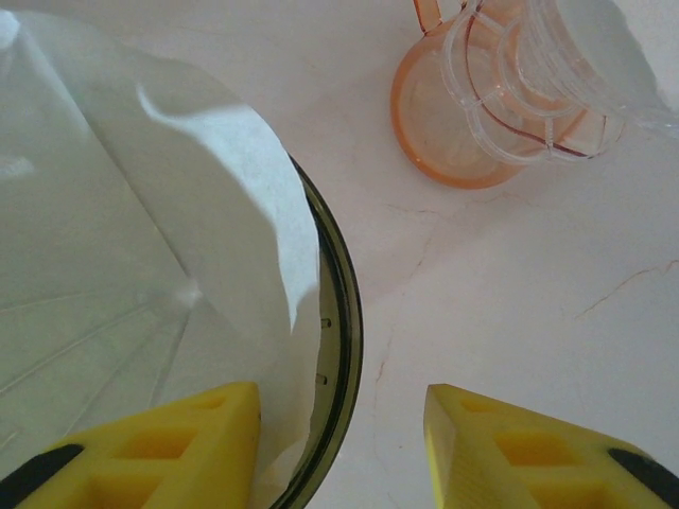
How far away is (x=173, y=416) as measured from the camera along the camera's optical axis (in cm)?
7.4

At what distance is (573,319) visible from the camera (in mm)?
294

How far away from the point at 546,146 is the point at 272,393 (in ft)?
0.559

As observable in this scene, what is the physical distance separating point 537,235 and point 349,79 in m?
0.166

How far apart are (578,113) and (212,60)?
20.5cm

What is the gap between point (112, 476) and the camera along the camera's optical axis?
0.058 meters

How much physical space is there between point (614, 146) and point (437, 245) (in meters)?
0.148

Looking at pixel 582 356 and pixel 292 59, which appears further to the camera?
pixel 582 356

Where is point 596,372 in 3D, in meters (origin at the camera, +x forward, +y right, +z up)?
(0.298, 0.187, -0.085)

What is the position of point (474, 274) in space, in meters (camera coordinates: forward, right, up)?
(0.282, 0.093, -0.013)

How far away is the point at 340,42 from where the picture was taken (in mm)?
264

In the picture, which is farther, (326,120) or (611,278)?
(611,278)

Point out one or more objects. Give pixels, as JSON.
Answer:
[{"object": "filter", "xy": [150, 244]}, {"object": "orange dripper", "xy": [456, 118]}]

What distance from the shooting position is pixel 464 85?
18.5cm

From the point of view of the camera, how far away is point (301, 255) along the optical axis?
0.082 metres

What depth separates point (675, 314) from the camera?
304 mm

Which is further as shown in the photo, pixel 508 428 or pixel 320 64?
pixel 320 64

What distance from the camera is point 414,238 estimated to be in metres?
0.276
